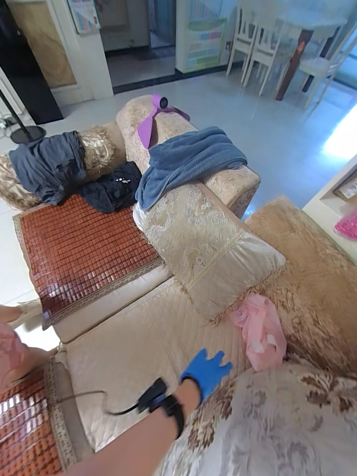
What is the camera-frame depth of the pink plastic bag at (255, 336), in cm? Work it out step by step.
Edge pixels: (247, 295), (278, 365)
Physical size across the line of sight: about 29.0 cm
Apparent size = sqrt((278 - 247)^2 + (365 - 295)^2) = 77 px
Focal length: about 180 px
Depth = focal length * physical size / apparent size = 180 * 29.0 / 77 = 67.8 cm
